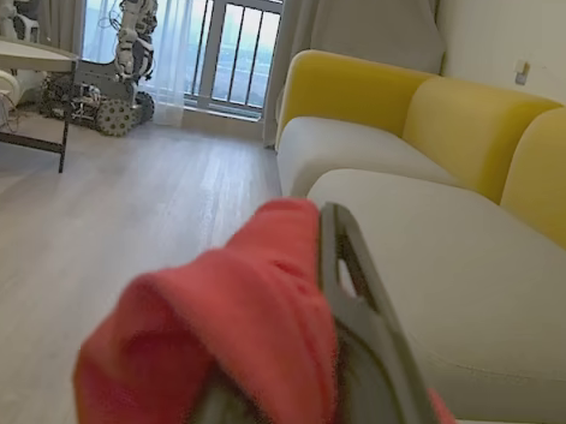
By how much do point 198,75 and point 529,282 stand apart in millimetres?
3107

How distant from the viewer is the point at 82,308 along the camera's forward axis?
1.44 meters

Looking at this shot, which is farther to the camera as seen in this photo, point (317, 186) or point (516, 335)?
point (317, 186)

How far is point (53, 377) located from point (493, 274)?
0.82 m

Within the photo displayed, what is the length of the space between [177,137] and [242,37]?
857 mm

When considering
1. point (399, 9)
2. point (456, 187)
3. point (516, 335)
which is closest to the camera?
point (516, 335)

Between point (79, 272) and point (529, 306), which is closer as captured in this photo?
point (529, 306)

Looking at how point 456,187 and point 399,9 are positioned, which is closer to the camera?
point 456,187

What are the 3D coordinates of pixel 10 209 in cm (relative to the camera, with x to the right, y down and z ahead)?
(-85.9, -1.1, 193.8)

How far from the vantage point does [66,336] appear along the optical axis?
1.32 meters

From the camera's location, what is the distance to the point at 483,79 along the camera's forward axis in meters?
2.77

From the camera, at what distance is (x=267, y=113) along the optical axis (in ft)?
12.01

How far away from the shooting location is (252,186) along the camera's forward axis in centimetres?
269.5

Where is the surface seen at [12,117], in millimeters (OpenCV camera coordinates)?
(-1390, -490, 3093)

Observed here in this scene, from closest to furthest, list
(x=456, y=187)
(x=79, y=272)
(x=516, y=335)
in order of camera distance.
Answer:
(x=516, y=335)
(x=79, y=272)
(x=456, y=187)

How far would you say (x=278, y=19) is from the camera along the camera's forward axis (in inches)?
143.27

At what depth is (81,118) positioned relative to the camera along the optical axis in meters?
3.27

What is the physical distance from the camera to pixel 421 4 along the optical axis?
11.148 ft

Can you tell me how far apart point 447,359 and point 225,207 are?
5.406 ft

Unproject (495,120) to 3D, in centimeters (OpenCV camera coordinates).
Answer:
(67.7, -28.8, 185.6)

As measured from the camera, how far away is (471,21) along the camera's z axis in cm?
299.3

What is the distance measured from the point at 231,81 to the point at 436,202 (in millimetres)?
2585

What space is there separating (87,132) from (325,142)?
1.56 m
